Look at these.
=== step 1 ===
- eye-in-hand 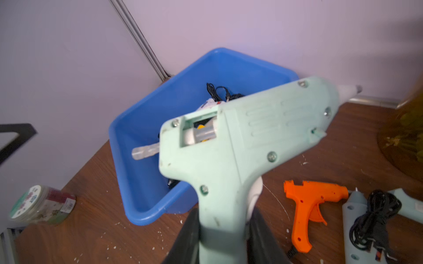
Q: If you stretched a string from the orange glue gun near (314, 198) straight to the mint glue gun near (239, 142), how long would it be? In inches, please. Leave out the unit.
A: 10.1
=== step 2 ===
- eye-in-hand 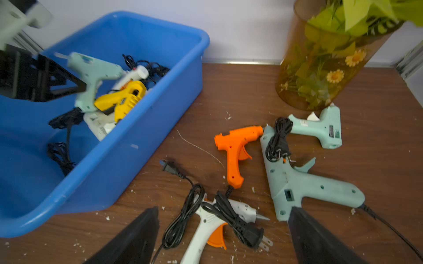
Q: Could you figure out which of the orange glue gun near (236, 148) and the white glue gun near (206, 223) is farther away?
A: orange glue gun
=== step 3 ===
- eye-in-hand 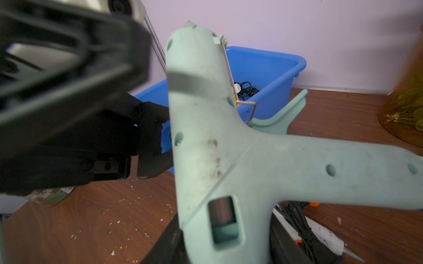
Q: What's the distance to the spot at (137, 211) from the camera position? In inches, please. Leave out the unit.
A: 13.2
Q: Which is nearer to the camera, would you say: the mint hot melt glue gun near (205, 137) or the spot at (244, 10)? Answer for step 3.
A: mint hot melt glue gun near (205, 137)
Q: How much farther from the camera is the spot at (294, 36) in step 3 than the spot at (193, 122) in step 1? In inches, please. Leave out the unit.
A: 12.6
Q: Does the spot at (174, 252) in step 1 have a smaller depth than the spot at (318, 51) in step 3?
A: yes
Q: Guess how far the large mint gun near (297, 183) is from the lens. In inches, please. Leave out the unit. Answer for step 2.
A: 9.7
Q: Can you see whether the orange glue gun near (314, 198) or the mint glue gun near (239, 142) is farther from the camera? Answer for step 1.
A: orange glue gun
